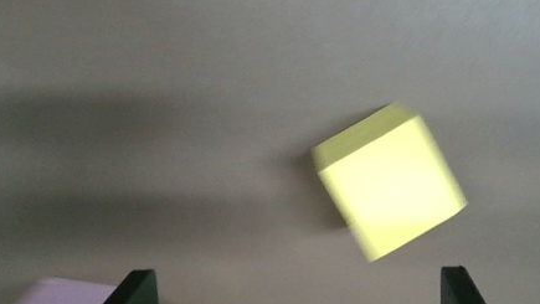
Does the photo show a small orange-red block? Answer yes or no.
no

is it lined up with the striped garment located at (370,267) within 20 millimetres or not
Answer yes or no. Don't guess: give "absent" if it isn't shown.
absent

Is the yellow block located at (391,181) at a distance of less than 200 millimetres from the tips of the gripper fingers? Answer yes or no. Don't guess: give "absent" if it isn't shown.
yes

